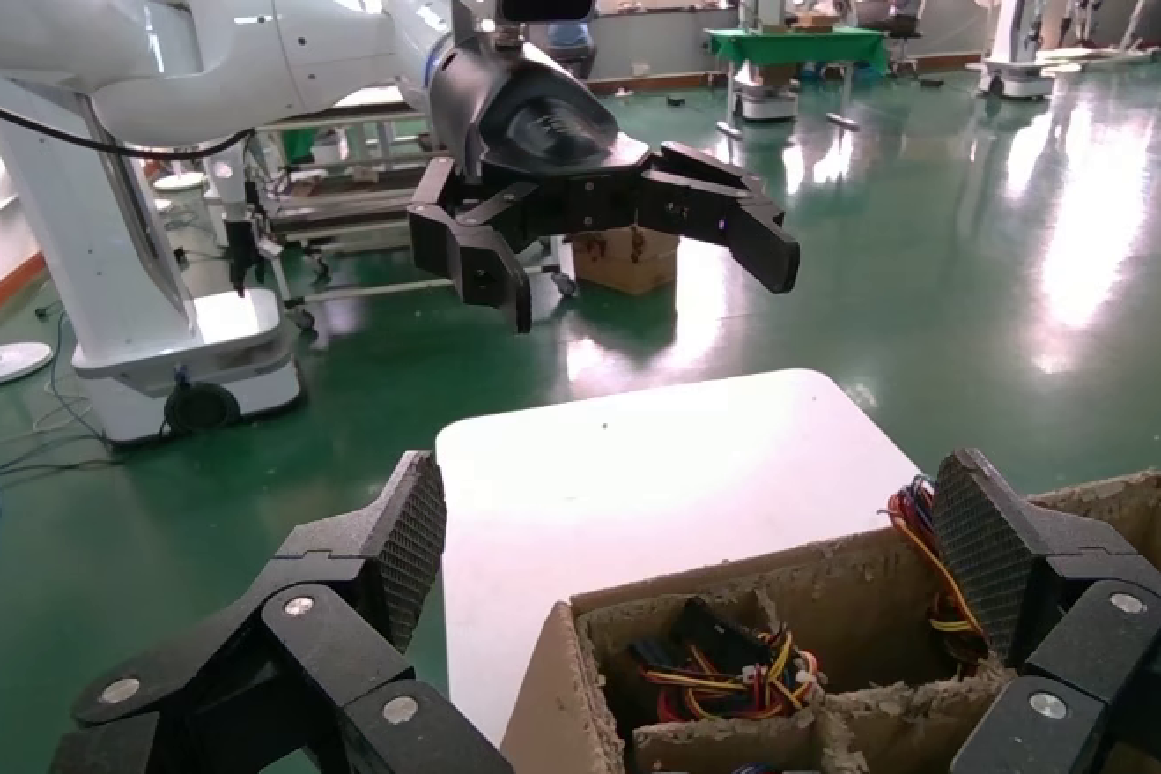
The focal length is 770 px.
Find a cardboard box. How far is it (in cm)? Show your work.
Position in the image: (621, 256)
Endpoints: (573, 255), (675, 264)
Apparent size = sqrt((675 - 573)**2 + (264 - 255)**2) = 102 px
Physical size ~ 44.7 cm
Depth = focal length * physical size / apparent size = 770 * 44.7 / 102 = 337.4 cm
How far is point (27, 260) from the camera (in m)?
3.793
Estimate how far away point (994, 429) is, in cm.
231.6
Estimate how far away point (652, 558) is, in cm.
84.0
